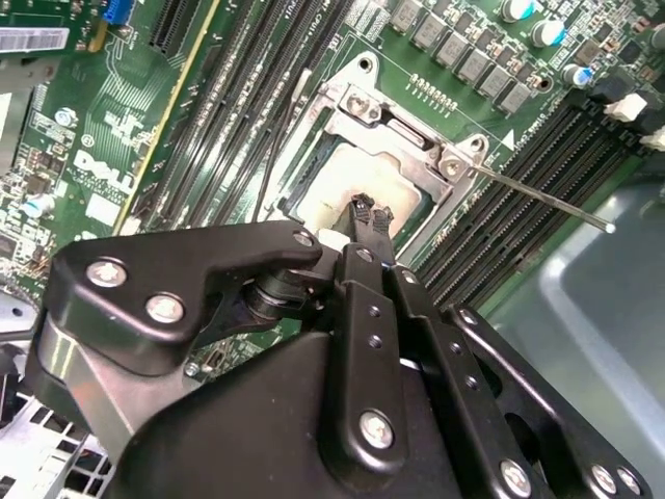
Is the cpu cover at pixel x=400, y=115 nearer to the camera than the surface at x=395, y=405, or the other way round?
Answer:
Looks like the surface at x=395, y=405.
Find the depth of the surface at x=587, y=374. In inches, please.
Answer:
About 5.8 in.
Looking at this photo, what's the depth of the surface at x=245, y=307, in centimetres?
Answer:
It's about 11.3 cm away.
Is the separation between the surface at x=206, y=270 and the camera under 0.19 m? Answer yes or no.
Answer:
Yes
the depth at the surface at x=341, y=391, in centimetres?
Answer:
Depth: 6.9 cm.
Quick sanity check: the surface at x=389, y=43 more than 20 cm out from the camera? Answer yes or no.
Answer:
No
